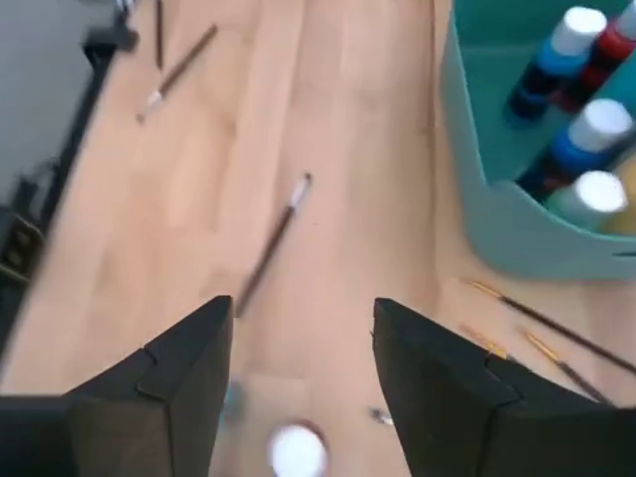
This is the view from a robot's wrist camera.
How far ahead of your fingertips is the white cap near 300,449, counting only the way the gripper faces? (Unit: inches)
2.6
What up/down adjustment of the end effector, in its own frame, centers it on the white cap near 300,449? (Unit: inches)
4.5 down
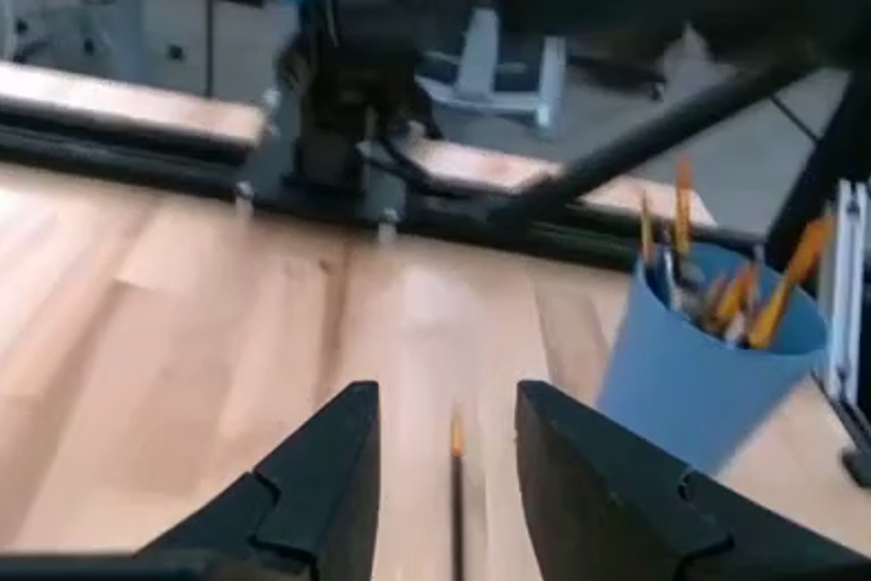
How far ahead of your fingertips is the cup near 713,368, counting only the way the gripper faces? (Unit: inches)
6.7
